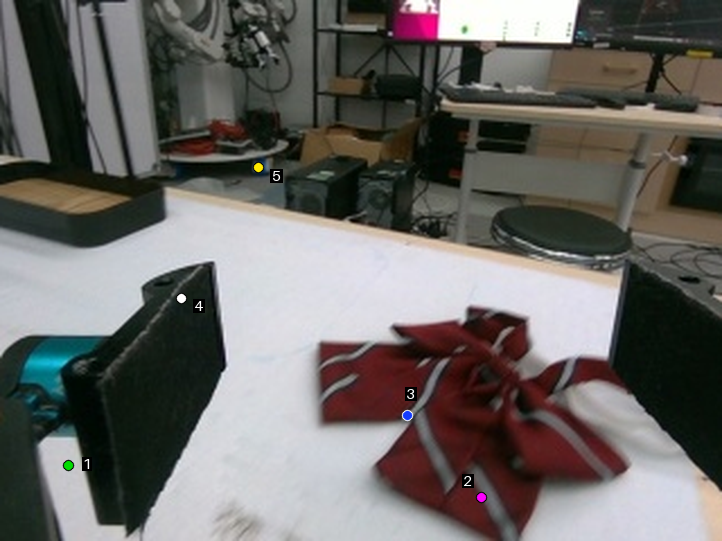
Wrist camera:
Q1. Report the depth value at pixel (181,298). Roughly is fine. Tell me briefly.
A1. Depth: 82 millimetres.

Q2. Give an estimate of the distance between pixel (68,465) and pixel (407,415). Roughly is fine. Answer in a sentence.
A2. I'd say 148 millimetres.

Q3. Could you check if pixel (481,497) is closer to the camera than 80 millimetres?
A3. No

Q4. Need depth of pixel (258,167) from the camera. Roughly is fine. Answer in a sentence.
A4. Pixel (258,167) sits about 3097 millimetres away.

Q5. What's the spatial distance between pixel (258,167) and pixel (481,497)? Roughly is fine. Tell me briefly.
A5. Around 3077 millimetres, point to point.

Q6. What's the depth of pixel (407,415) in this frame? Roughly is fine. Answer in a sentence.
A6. It's roughly 234 millimetres from the lens.

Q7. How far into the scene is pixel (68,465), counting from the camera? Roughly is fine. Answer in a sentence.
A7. Pixel (68,465) sits about 205 millimetres away.

